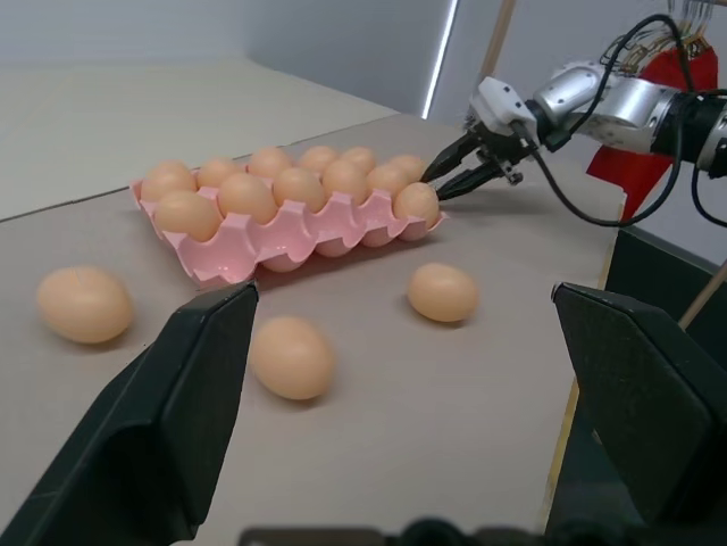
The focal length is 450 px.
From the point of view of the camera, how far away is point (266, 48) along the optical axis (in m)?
0.926

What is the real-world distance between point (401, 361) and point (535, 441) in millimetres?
87

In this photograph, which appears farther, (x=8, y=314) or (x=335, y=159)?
(x=335, y=159)

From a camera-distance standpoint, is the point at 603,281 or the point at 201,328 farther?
the point at 603,281

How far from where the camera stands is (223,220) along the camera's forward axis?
32.0 cm

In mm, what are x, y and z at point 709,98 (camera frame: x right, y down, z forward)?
(303, -154, 381)

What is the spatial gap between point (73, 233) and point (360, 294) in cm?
20.9

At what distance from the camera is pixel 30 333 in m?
0.234

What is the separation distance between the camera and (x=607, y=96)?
41.0cm

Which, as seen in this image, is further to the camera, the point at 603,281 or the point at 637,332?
the point at 603,281

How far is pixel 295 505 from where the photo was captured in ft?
0.620

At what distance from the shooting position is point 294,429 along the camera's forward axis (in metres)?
0.219

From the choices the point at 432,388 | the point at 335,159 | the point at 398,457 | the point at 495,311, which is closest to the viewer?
the point at 398,457

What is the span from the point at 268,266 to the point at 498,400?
0.555 feet

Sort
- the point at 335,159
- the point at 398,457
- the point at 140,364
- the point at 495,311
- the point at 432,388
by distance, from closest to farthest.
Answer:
the point at 140,364
the point at 398,457
the point at 432,388
the point at 495,311
the point at 335,159

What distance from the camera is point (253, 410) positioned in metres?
0.224

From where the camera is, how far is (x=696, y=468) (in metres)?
0.060

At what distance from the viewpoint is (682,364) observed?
65mm

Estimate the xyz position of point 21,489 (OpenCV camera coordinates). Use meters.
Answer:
(-0.135, 0.085, 0.174)

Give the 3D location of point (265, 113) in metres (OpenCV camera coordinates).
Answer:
(-0.136, -0.227, 0.623)

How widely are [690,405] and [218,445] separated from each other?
0.239ft

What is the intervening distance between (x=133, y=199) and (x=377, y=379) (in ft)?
0.847

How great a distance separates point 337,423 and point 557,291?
6.07 inches
